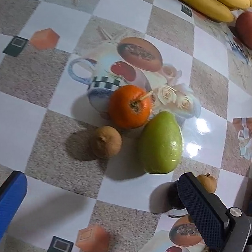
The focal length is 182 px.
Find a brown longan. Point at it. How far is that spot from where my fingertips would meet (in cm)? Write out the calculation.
Where the fingertips would meet: pixel (100, 166), depth ~ 13.1 cm
Brown longan: pixel (106, 142), depth ~ 14.0 cm
Ahead = object depth - fingertip depth = 14.0 - 13.1 = 0.9 cm
Right of the fingertips ~ 0.5 cm
Down from the fingertips ~ -1.7 cm
Total distance = sqrt(ahead**2 + right**2 + down**2) = sqrt(0.9**2 + 0.5**2 + (-1.7)**2) = 2.0 cm
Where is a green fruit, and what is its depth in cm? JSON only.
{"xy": [162, 143], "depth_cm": 13.4}
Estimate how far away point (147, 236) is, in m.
0.147
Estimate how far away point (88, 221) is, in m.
0.143
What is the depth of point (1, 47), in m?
0.165
